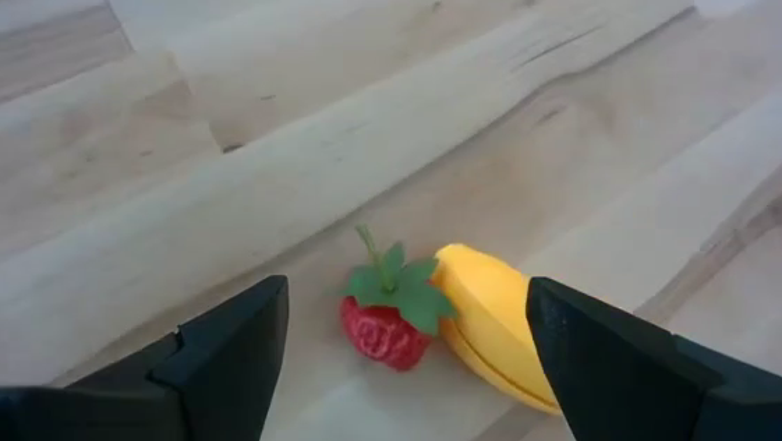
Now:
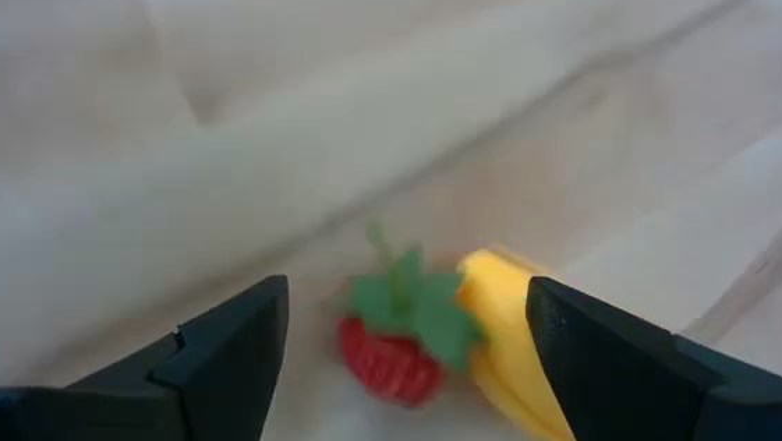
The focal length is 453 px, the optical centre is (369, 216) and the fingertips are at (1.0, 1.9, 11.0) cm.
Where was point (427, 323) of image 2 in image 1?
[409, 301]
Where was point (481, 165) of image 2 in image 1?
[455, 175]
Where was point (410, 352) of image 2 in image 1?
[397, 324]
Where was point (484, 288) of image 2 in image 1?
[456, 272]
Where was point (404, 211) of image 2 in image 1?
[393, 215]
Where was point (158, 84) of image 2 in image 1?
[189, 124]
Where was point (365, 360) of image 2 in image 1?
[362, 332]
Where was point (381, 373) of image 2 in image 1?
[375, 342]
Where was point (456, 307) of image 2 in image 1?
[432, 287]
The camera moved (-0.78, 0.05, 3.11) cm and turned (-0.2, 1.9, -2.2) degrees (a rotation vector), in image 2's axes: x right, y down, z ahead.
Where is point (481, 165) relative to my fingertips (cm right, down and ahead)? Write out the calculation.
Same point in image 1: (455, 175)
Lens distortion: small
Corrected for the turn = (455, 175) rotated by (0.2, -1.9, 2.2) degrees = (441, 177)
Shift in x = 441 - 481 = -40 px
Pixels from centre = 441 - 369 = 72 px
Depth = (focal length * move right - pixels from centre * move ahead) / shift = (453 * (-0.78) - 72 * 3.11) / (-40) = (-353.34 - 223.92) / (-40) = -577.26 / (-40) = 14.4 cm
Right of the camera = (x - centre x) * depth / focal length = (481 - 369) * 14.4 / 453 = 3.6 cm
Down from the camera = (y - centre y) * depth / focal length = (165 - 216) * 14.4 / 453 = -1.6 cm
From the fingertips = (right, down, depth) - fingertips = (3.6, -1.6, 14.4) - (1.0, 1.9, 11.0) = (2.6, -3.5, 3.4) cm
Between the fingers? no
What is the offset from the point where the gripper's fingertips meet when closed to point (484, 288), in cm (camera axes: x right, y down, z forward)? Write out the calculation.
Same point in image 1: (456, 272)
Lens distortion: small
Corrected for the turn = (456, 272) rotated by (0.2, -1.9, 2.2) degrees = (438, 273)
Shift in x = 438 - 484 = -46 px
Pixels from centre = 438 - 369 = 69 px
Depth = (focal length * move right - pixels from centre * move ahead) / shift = (453 * (-0.78) - 69 * 3.11) / (-46) = (-353.34 - 214.59) / (-46) = -567.93 / (-46) = 12.3 cm
Right of the camera = (x - centre x) * depth / focal length = (484 - 369) * 12.3 / 453 = 3.1 cm
Down from the camera = (y - centre y) * depth / focal length = (288 - 216) * 12.3 / 453 = 2.0 cm
From the fingertips = (right, down, depth) - fingertips = (3.1, 2.0, 12.3) - (1.0, 1.9, 11.0) = (2.1, 0.1, 1.3) cm
Between the fingers? maybe
